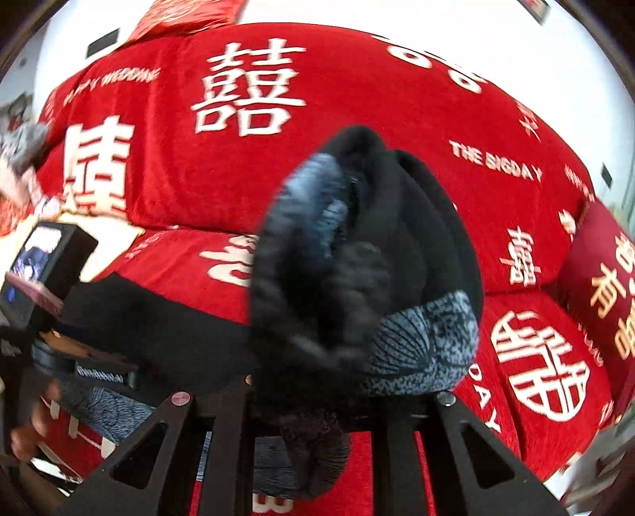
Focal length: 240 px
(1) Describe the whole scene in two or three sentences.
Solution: A bundle of dark fabric with gray-blue patterned parts is in front of a black gripper. Behind it is a red sofa area with cushions covered in white Chinese characters and English words. A hand and a black device with a small screen are visible on the left.
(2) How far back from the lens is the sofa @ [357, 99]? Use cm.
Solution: 40.5 cm
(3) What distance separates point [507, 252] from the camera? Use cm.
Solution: 45.8 cm
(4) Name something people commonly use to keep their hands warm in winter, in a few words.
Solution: A pair of gloves
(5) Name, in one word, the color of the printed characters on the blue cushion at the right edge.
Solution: Cream (the cushion is actually dark red).
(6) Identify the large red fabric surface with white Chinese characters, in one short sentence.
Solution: It is a red sofa or its cover, printed with white lettering.
